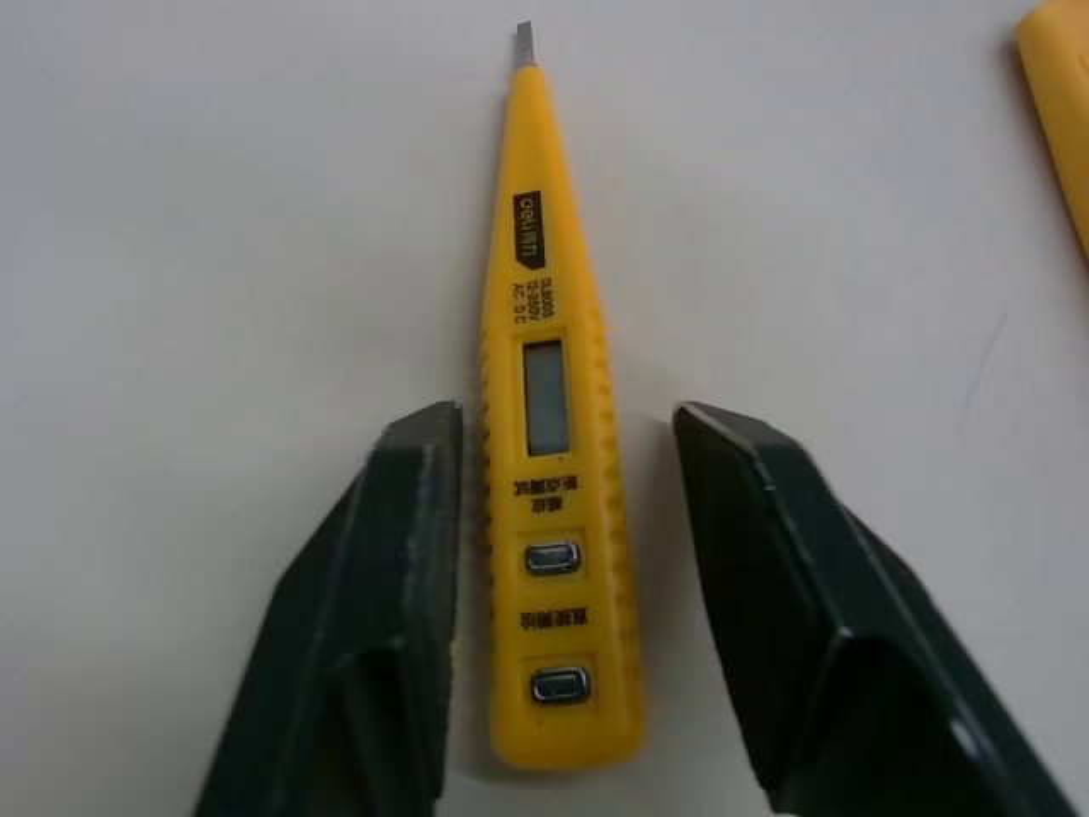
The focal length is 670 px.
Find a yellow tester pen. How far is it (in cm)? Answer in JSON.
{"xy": [565, 642], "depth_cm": 8.3}
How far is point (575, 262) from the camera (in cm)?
10.1
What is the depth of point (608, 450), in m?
0.09
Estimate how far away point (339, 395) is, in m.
0.10
